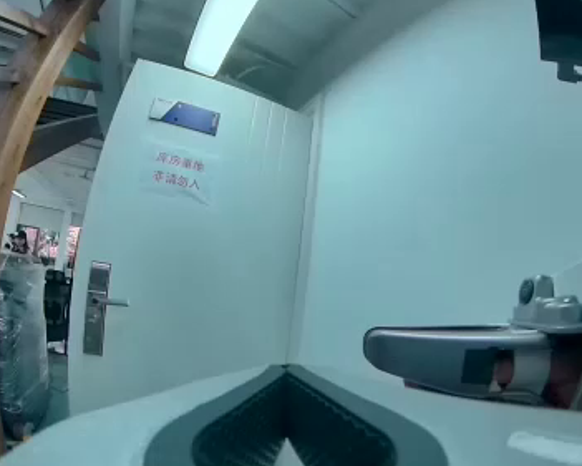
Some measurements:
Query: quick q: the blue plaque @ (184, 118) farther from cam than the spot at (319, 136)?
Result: No
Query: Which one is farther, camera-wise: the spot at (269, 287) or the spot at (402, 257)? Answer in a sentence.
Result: Between the spot at (269, 287) and the spot at (402, 257), the more distant from the lens is the spot at (269, 287).
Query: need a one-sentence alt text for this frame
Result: Wrist-camera view of a white door with a metal handle and two signs, next to a pale wall, with dark gripper parts at the bottom edge.
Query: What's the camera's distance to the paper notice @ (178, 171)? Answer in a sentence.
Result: The camera is separated from the paper notice @ (178, 171) by 91.4 centimeters.
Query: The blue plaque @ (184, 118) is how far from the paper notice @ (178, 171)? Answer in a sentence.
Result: The Euclidean distance from the paper notice @ (178, 171) to the blue plaque @ (184, 118) measures 23.9 centimeters.
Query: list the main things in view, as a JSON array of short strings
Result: ["white door", "door handle with lock plate", "blue and white sign", "paper notice with red Chinese text", "ceiling light", "curved wooden beam", "plastic-wrapped object", "grey rounded device", "dark gripper part", "pale wall"]
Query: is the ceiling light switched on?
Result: Yes, the ceiling light is glowing.
